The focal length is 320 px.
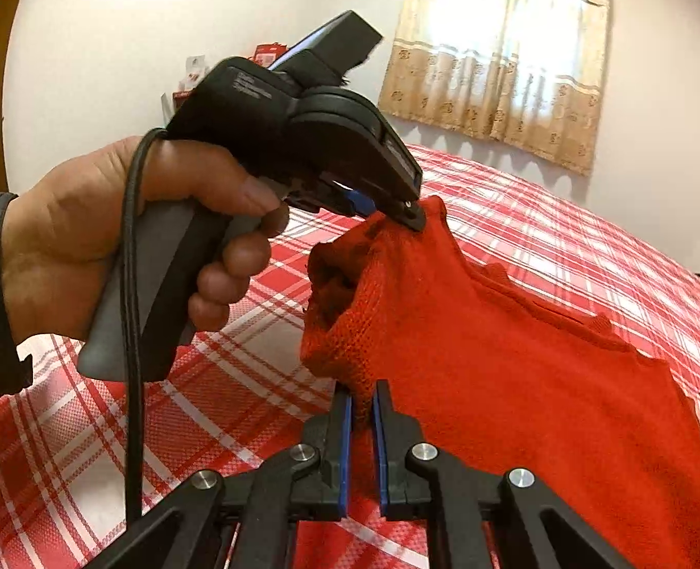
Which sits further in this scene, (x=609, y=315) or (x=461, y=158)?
(x=461, y=158)

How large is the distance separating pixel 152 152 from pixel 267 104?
0.045m

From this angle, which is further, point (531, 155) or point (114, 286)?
point (531, 155)

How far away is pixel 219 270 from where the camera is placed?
0.389ft

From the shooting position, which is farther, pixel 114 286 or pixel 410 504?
pixel 114 286

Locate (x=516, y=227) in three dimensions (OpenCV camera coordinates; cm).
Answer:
(28.4, -10.2, 48.4)

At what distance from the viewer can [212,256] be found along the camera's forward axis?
0.124 m

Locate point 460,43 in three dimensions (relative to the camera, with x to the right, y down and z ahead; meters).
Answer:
(0.692, -1.577, 1.521)

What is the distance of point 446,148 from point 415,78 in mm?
543

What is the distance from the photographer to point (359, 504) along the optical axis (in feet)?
0.370

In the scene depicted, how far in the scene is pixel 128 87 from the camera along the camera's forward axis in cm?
125.9

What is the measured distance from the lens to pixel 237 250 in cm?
11.8

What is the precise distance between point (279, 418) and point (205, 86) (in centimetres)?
14.9

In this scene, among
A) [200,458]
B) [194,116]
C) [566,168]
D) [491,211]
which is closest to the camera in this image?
[194,116]

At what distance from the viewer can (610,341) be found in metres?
0.212

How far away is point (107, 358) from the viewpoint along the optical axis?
0.090 m

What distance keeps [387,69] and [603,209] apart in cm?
170.9

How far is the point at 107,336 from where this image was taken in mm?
91

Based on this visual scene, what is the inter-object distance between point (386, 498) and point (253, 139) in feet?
0.391

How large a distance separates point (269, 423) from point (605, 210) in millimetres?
2150

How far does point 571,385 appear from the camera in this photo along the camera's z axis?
0.173 meters

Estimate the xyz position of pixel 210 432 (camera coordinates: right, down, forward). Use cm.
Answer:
(-6.8, 7.1, 13.2)

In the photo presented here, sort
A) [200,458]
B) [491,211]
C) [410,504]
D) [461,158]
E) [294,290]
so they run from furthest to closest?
[461,158], [491,211], [294,290], [200,458], [410,504]
